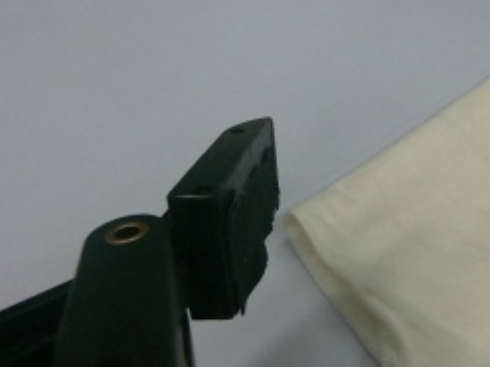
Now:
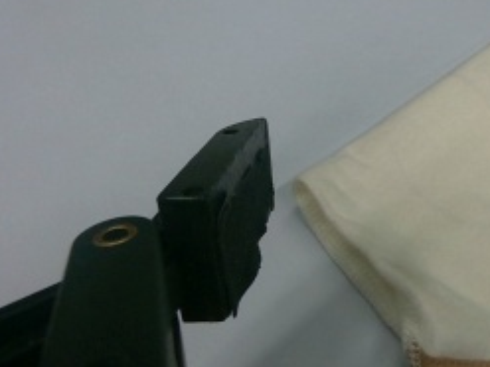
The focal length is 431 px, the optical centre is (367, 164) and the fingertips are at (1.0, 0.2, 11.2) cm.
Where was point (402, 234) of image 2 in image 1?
[385, 266]
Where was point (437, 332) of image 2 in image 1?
[415, 360]
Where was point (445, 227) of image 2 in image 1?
[426, 260]
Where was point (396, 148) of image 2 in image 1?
[382, 184]
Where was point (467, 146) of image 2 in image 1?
[448, 184]
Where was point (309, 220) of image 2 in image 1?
[298, 250]
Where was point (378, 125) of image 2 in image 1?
[365, 162]
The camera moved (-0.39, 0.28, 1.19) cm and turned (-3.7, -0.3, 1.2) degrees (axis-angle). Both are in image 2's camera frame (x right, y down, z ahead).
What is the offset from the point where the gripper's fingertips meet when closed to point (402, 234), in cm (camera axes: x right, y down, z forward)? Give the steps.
Match in image 1: (385, 266)
Lens distortion: small
With the camera's turn undone = (385, 266) rotated by (3.7, 0.3, -1.2) degrees = (389, 237)
Disparity in x = 389 − 402 = -13 px
Pixels from centre = 389 − 367 = 22 px
Depth = (focal length × move right − pixels from centre × move ahead) / disparity = (431 × (-0.39) − 22 × 1.19) / (-13) = (-168.09 − 26.18) / (-13) = -194.27 / (-13) = 14.9 cm
Right of the camera = (x − centre x) × depth / focal length = (402 − 367) × 14.9 / 431 = 1.2 cm
Down from the camera = (y − centre y) × depth / focal length = (234 − 164) × 14.9 / 431 = 2.4 cm
Offset = (right, down, depth) − fingertips = (1.2, 2.4, 14.9) − (1.0, 0.2, 11.2) = (0.2, 2.2, 3.7) cm
If I closed now, would that point be between the fingertips? no
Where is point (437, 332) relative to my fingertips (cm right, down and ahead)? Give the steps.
Match in image 1: (415, 360)
Lens distortion: small
With the camera's turn undone = (415, 360) rotated by (3.7, 0.3, -1.2) degrees = (420, 326)
Disparity in x = 420 − 437 = -17 px
Pixels from centre = 420 − 367 = 53 px
Depth = (focal length × move right − pixels from centre × move ahead) / disparity = (431 × (-0.39) − 53 × 1.19) / (-17) = (-168.09 − 63.07) / (-17) = -231.16 / (-17) = 13.6 cm
Right of the camera = (x − centre x) × depth / focal length = (437 − 367) × 13.6 / 431 = 2.2 cm
Down from the camera = (y − centre y) × depth / focal length = (332 − 164) × 13.6 / 431 = 5.3 cm
Offset = (right, down, depth) − fingertips = (2.2, 5.3, 13.6) − (1.0, 0.2, 11.2) = (1.2, 5.1, 2.4) cm
If I closed now, would that point be between the fingertips? no
